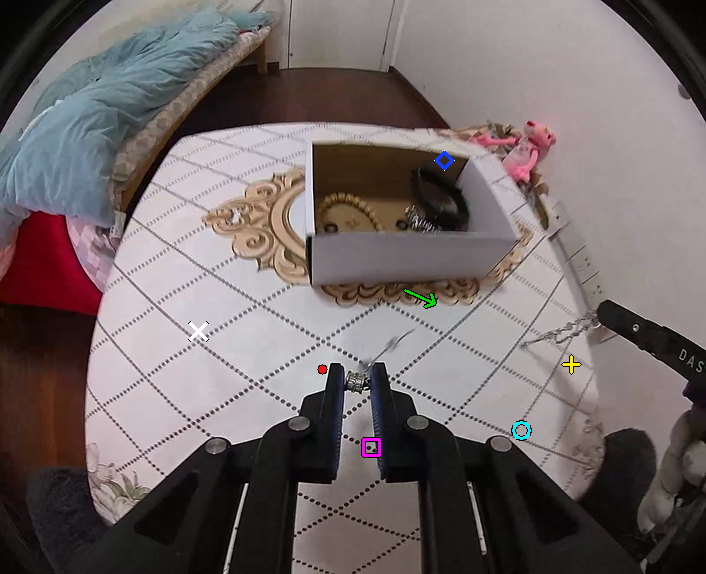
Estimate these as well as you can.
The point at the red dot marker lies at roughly 0.202m from the camera.
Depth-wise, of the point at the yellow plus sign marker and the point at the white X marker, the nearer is the point at the white X marker.
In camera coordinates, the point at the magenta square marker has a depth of 0.180m.
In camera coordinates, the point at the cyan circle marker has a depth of 0.194m.
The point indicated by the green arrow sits 0.241m from the camera.
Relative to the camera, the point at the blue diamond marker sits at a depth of 0.252m.
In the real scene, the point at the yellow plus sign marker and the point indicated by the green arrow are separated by 0.188m, point to point.
